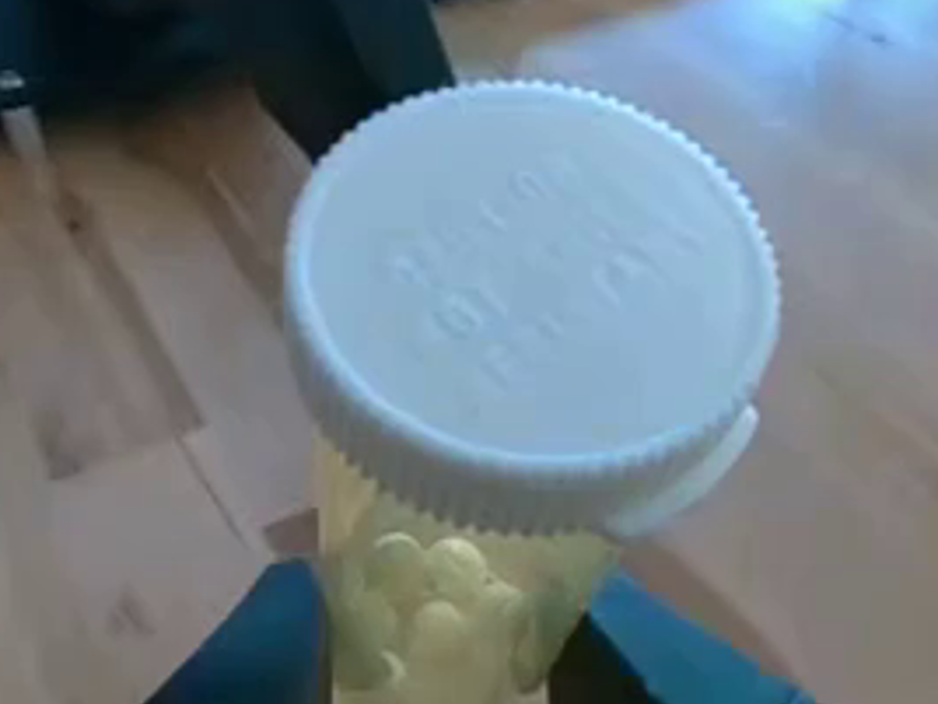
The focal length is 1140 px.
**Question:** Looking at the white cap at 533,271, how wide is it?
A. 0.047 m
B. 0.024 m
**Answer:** B

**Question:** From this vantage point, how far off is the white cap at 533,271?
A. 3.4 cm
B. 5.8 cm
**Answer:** B

